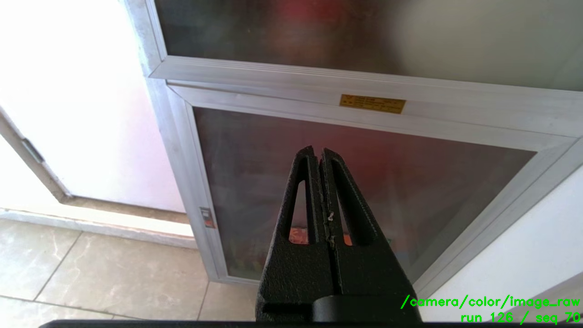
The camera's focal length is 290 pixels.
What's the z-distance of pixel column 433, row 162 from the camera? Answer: 48.3 cm, roughly.
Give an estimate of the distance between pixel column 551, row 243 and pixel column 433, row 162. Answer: Best guess: 22.3 cm.
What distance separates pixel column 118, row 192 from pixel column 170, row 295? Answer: They're about 42.2 cm apart.
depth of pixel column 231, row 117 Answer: 47.4 cm, roughly.
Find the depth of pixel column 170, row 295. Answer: About 109.1 cm from the camera.
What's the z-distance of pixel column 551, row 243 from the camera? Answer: That's 47.1 cm.
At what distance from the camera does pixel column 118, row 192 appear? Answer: About 108.4 cm.
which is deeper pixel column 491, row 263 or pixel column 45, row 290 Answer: Pixel column 45, row 290 is further away.
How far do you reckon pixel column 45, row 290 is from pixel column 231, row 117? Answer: Somewhere around 113.9 cm.
